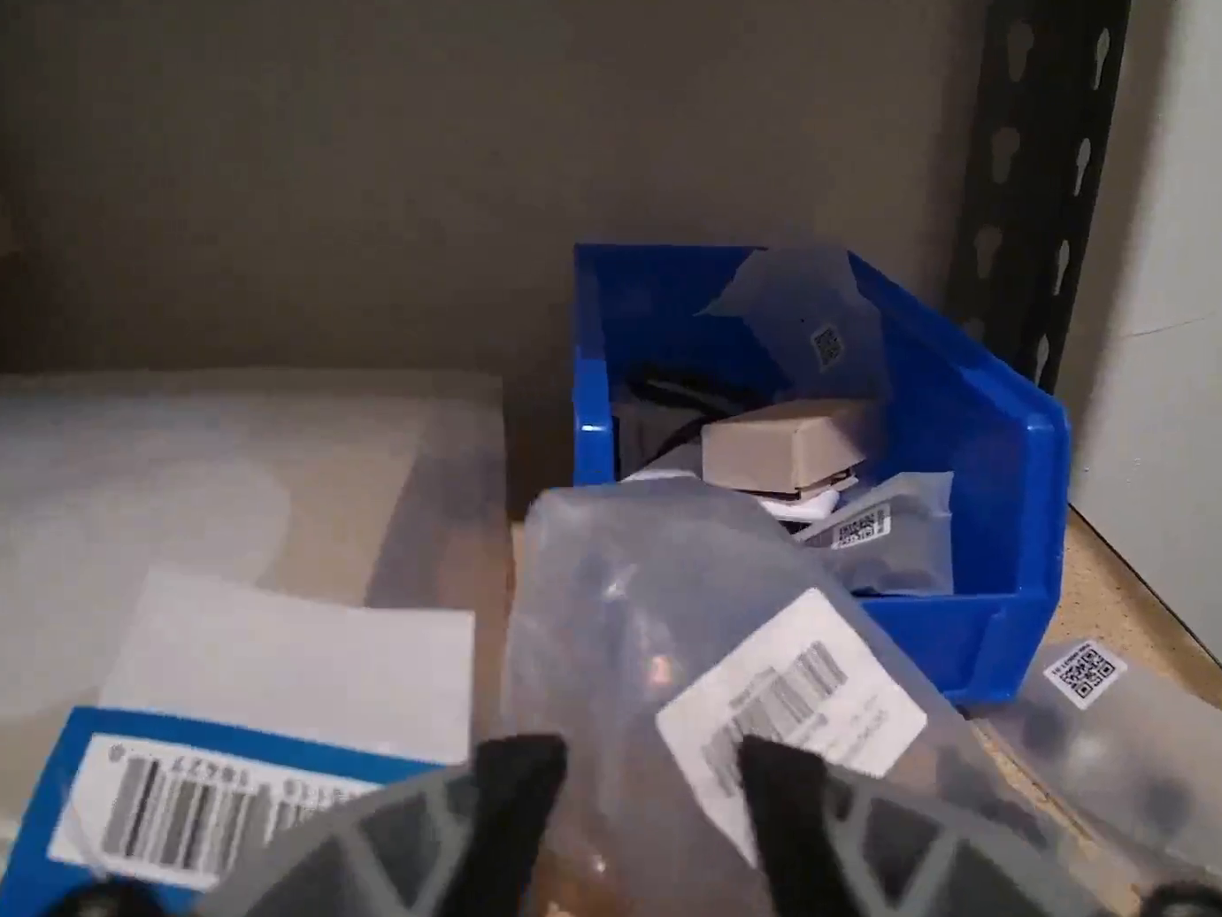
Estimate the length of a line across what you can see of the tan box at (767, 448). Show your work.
Real span ≈ 5.5 cm
Endpoints: (701, 455), (882, 438)
Span in the image = √((882 − 701)² + (455 − 438)²) = 182 px
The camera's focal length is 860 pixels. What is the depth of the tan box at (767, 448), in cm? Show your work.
Depth = focal length × real span ÷ span in the image = 860 × 5.5 ÷ 182 = 26.0 cm
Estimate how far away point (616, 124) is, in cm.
32.5
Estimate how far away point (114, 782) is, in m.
0.10
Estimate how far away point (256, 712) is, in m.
0.12
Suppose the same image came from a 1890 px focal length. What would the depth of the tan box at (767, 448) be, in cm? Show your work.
Depth = focal length × real span ÷ span in the image = 1890 × 5.5 ÷ 182 = 57.1 cm
